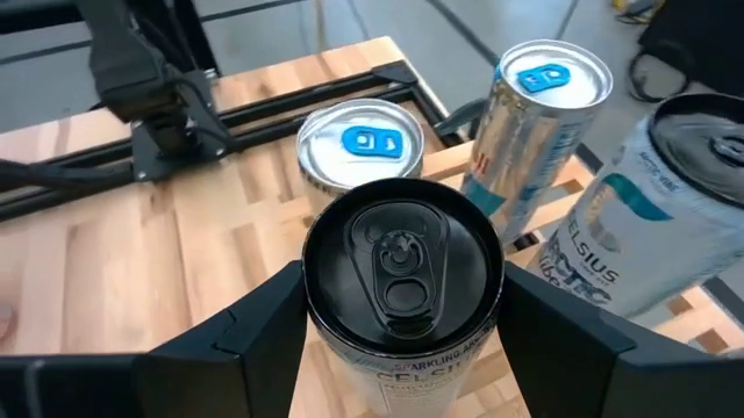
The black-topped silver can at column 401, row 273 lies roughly 1.5 cm from the fingertips.
